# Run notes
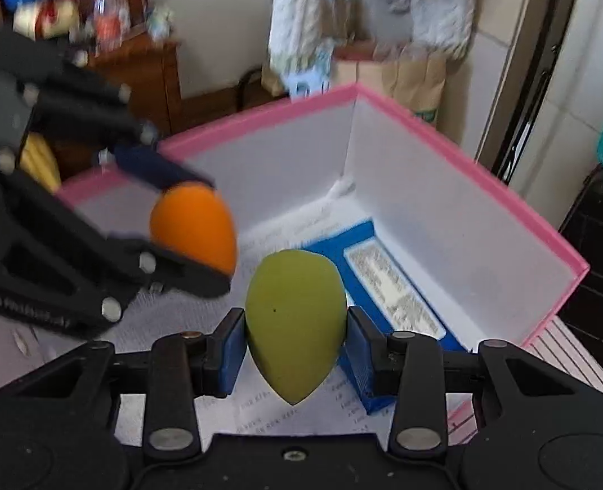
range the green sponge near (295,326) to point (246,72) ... 147 cm
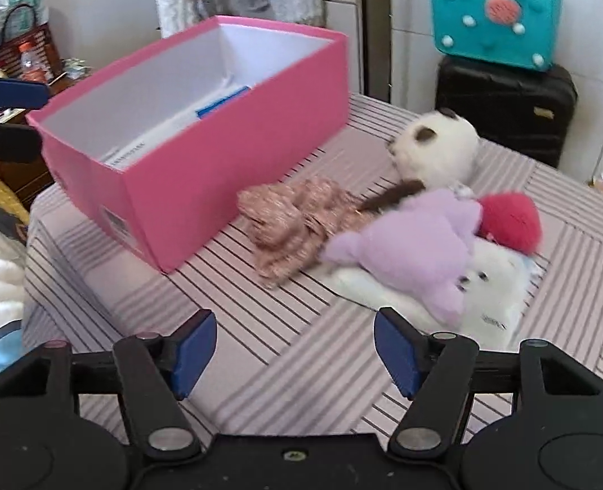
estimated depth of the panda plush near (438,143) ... 33 cm
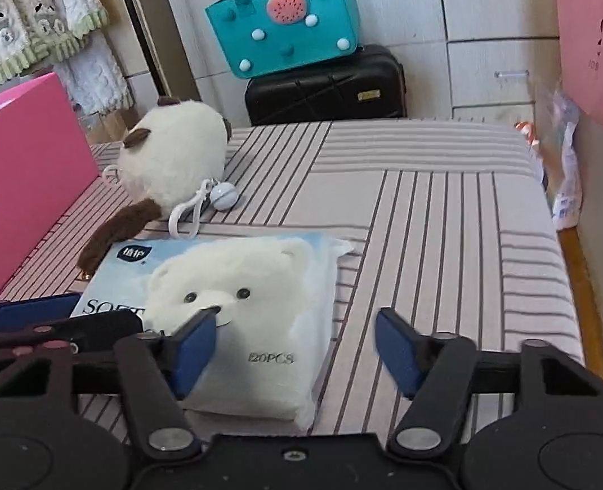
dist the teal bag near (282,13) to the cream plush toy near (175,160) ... 65 cm
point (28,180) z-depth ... 27 cm
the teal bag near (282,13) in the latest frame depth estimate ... 74 cm
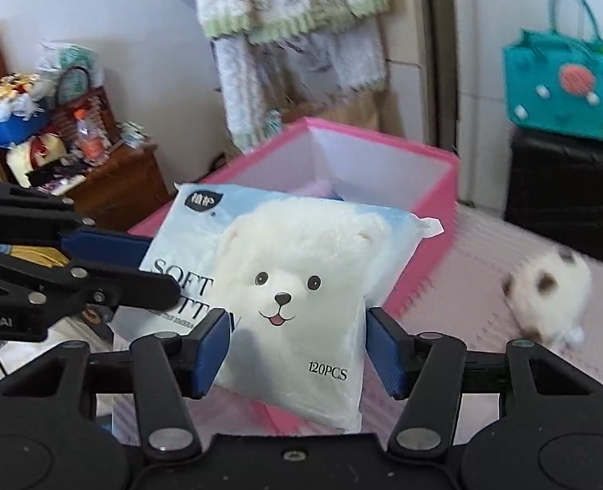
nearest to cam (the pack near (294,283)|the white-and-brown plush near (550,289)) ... the pack
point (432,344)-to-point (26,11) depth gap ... 85 cm
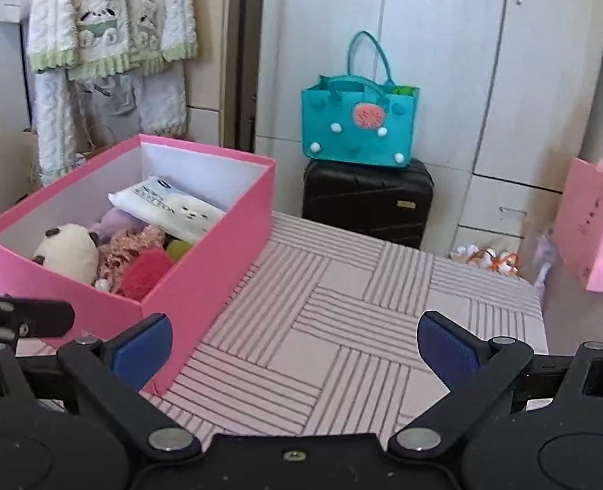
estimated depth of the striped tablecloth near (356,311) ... 43 cm
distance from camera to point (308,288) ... 46 cm
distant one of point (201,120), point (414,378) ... point (201,120)
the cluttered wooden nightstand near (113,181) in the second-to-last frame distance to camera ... 108 cm
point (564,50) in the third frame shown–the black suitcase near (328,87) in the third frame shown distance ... 52 cm
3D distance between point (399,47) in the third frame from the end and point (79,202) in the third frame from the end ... 86 cm
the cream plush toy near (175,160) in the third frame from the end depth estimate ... 24 cm
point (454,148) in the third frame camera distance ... 27 cm
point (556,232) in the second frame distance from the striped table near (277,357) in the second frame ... 26 cm
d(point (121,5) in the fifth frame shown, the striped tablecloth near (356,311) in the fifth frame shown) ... 99 cm
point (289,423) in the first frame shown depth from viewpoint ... 23 cm
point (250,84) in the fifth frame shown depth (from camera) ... 141 cm
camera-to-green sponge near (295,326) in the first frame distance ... 14 cm
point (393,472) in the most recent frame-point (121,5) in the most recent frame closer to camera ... point (393,472) in the most recent frame
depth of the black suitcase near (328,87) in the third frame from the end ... 81 cm
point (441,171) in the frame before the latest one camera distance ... 38 cm
